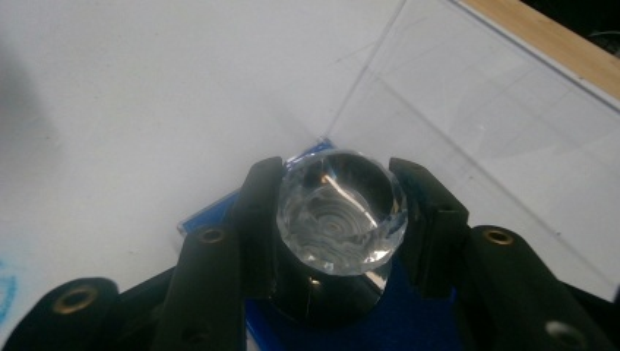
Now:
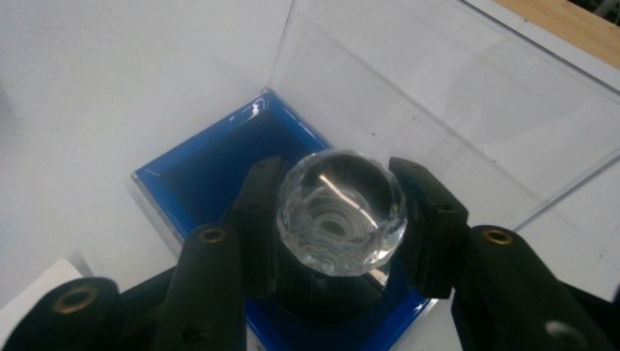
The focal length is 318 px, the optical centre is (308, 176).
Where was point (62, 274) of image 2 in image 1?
hidden
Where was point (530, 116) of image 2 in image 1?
[593, 184]
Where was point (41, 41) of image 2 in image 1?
[85, 63]
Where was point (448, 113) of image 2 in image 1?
[507, 175]
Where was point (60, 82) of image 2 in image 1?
[102, 109]
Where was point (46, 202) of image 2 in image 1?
[80, 247]
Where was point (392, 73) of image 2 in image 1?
[448, 126]
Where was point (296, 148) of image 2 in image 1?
hidden
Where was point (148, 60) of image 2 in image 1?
[194, 92]
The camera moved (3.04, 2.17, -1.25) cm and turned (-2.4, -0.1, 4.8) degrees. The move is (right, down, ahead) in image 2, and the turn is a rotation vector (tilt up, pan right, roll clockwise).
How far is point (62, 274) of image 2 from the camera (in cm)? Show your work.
Match in image 1: hidden, so can't triangulate
Depth by eye ≈ 14.1 cm
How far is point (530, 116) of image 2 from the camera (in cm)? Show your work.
Match in image 1: (593, 184)
Lens distortion: small
With the camera's turn undone = (593, 184) rotated by (2.4, 0.1, -4.8) degrees = (594, 147)
Parallax in x = 594 − 530 = 64 px
Pixels from centre = 594 − 308 = 286 px
Depth = (focal length × move right − pixels from centre × move ahead) ÷ parallax = (318 × 3.04 − 286 × (-1.25)) ÷ 64 = (966.72 − (-357.5)) ÷ 64 = 1324.22 ÷ 64 = 20.7 cm
